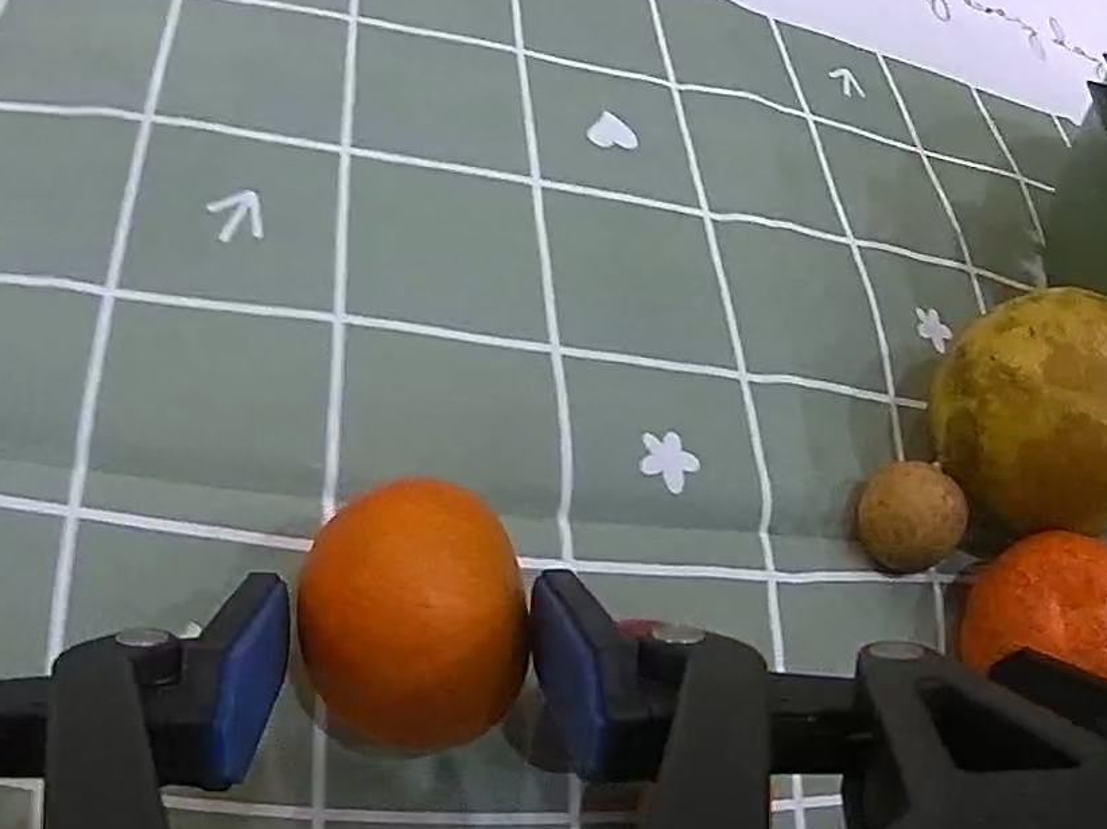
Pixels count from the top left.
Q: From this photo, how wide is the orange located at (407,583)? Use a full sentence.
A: A grasp on the orange located at (407,583) requires a jaw opening of about 3.3 cm.
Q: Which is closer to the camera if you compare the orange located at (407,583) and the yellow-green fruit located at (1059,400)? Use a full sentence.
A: Between the orange located at (407,583) and the yellow-green fruit located at (1059,400), the one closer to the camera is the orange.
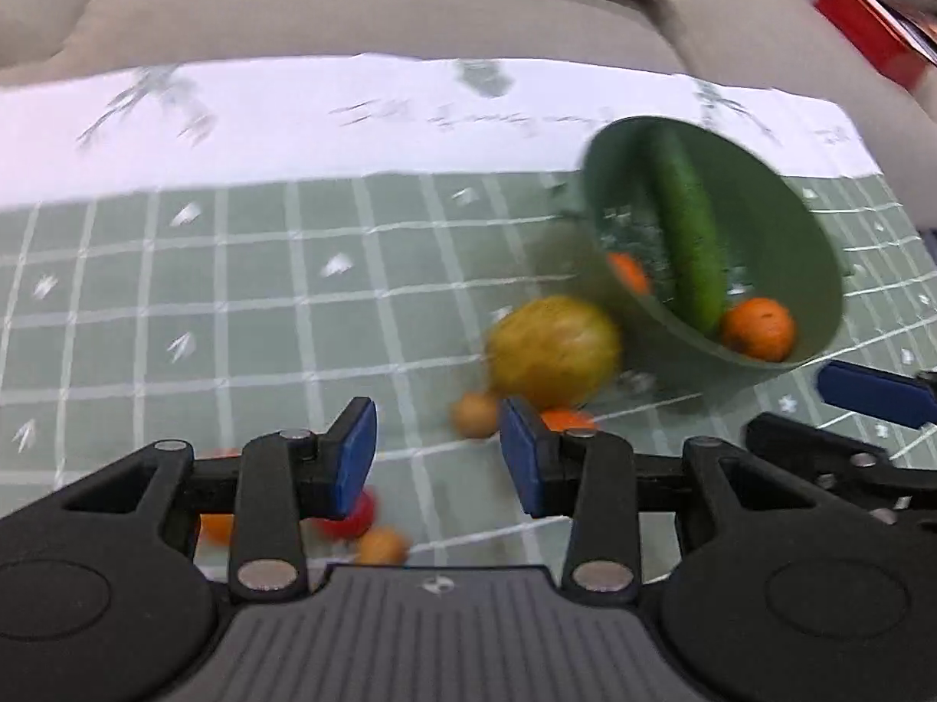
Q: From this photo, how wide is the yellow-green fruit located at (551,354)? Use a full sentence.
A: A grasp on the yellow-green fruit located at (551,354) requires a jaw opening of about 6.9 cm.
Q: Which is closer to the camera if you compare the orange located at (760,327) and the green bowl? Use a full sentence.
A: Between the orange located at (760,327) and the green bowl, the one closer to the camera is the orange.
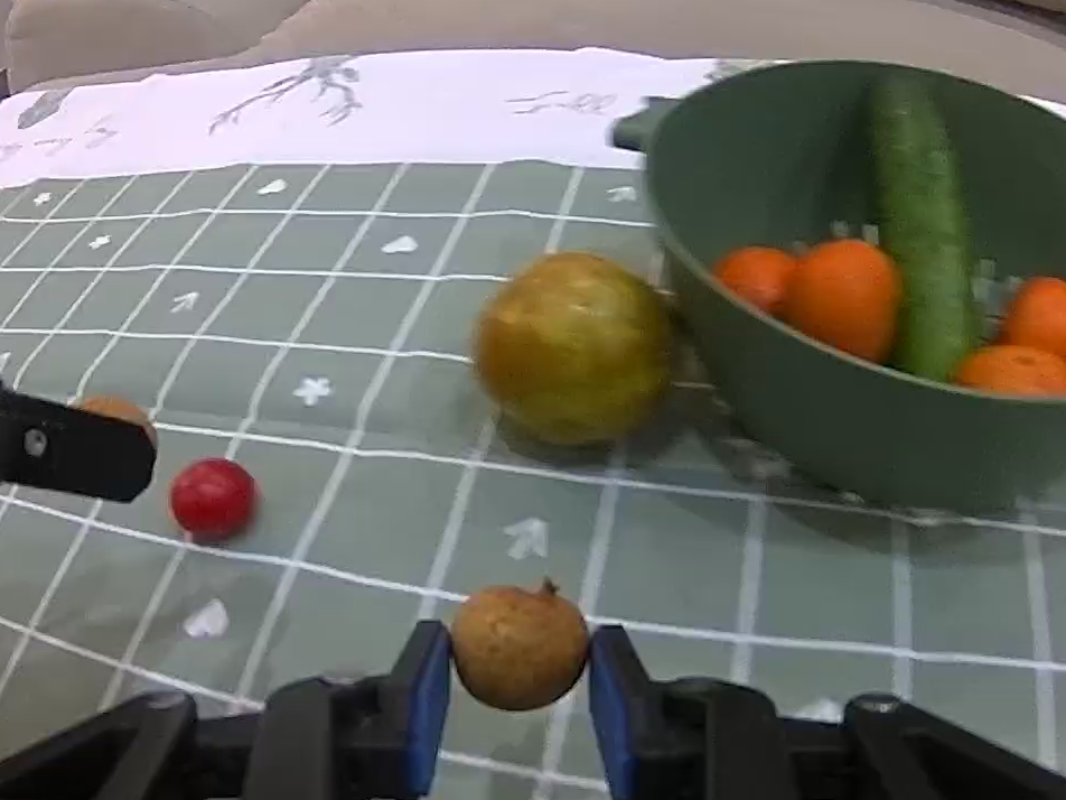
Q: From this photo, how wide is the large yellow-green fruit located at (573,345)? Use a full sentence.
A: A grasp on the large yellow-green fruit located at (573,345) requires a jaw opening of about 6.0 cm.
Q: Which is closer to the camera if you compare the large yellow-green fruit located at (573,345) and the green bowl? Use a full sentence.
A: Between the large yellow-green fruit located at (573,345) and the green bowl, the one closer to the camera is the large yellow-green fruit.
